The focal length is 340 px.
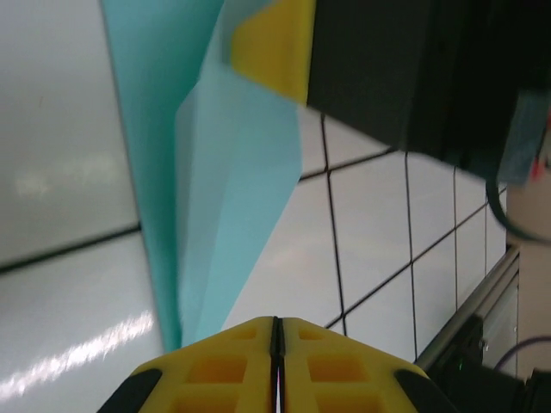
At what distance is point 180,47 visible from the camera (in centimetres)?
13.9

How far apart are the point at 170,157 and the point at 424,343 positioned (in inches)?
12.15

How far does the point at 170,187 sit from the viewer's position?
0.142 m

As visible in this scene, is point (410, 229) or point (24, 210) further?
point (410, 229)

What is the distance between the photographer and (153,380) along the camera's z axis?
61 mm

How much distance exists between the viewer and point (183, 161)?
0.475 ft

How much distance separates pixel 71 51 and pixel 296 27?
0.077m

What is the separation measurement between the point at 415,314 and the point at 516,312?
1.273ft

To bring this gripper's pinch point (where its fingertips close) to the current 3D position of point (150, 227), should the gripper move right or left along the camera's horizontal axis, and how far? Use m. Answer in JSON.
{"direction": "left", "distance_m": 0.051}

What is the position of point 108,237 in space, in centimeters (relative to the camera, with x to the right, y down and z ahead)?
(-6.2, 1.1, 12.7)

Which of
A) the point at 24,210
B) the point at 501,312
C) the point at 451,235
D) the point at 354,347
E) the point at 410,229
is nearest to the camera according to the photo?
the point at 354,347

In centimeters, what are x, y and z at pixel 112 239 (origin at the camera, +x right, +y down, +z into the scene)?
(-6.1, 1.2, 12.8)

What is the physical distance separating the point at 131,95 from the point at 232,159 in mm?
52

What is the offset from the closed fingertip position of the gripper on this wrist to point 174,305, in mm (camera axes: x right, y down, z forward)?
(-45, 8, 54)

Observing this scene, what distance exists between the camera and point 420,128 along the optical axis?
88 mm

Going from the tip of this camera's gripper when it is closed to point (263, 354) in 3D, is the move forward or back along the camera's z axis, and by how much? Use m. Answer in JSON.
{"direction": "back", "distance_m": 0.024}

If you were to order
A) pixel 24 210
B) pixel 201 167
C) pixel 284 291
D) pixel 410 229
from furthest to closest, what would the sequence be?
pixel 410 229, pixel 284 291, pixel 201 167, pixel 24 210

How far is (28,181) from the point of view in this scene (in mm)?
109

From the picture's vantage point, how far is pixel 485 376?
33.3 cm

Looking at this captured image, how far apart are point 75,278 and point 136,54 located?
0.086m

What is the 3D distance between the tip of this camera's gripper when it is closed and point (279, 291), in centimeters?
9.7

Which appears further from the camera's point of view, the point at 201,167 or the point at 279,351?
the point at 201,167

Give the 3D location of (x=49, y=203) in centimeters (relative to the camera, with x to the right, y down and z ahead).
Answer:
(-7.5, -0.2, 11.3)

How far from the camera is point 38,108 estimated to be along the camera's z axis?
10.9cm

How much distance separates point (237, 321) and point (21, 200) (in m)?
0.107

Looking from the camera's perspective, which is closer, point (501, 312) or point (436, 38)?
point (436, 38)

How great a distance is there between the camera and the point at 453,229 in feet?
1.172
